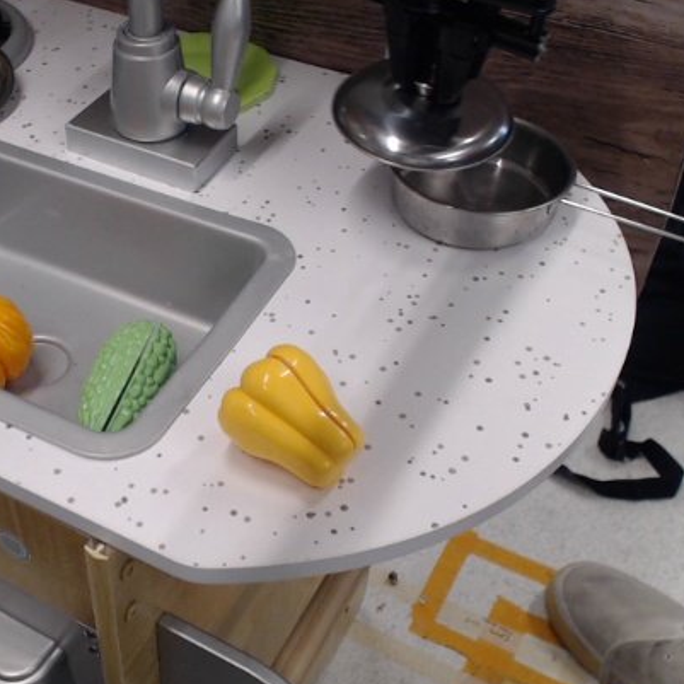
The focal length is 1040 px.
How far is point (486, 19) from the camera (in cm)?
47.7
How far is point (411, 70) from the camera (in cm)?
53.0
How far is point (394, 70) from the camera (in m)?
0.53
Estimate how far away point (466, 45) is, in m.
0.48
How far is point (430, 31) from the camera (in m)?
0.53
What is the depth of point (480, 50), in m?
0.49
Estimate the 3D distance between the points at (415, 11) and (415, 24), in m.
0.009
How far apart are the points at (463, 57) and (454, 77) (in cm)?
1.5
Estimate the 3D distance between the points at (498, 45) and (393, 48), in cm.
5.4
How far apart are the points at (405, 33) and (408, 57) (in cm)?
1.7
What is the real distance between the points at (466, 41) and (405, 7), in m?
0.03
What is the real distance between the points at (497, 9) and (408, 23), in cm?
4.1
